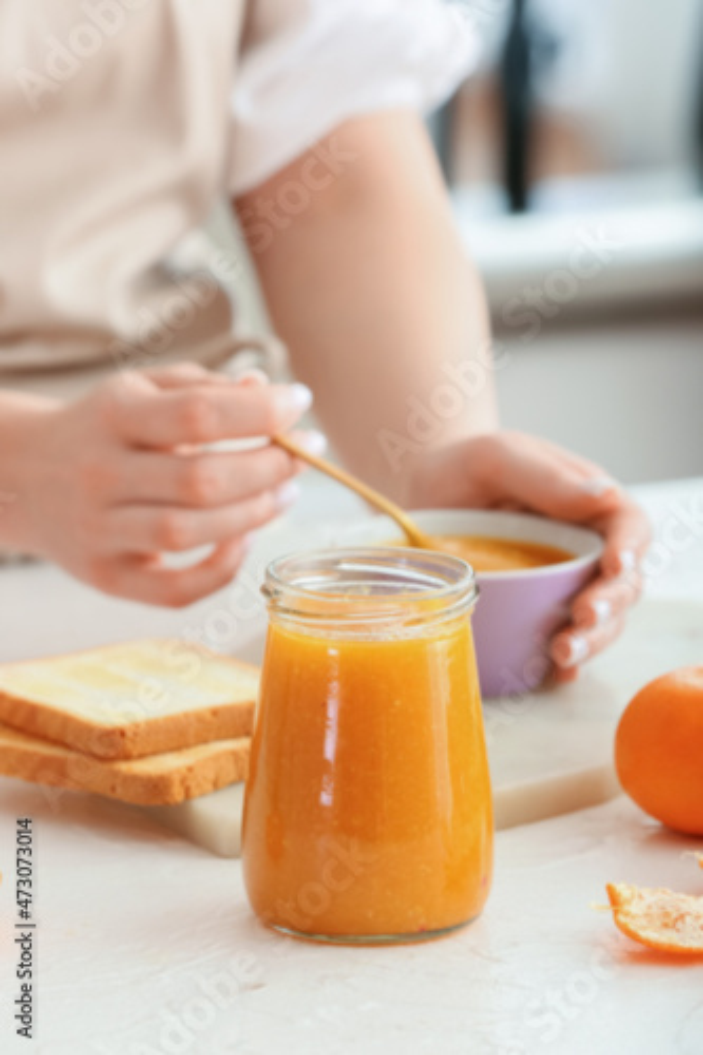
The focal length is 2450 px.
To fit around the glass jar at column 370, row 752, the fingers should spread 7.3 centimetres.
Looking at the lavender ceramic bowl at column 507, row 593 and the glass jar at column 370, row 752, the one further back is the lavender ceramic bowl.
Lengthwise, the glass jar at column 370, row 752 comes in at around 12.3 centimetres.
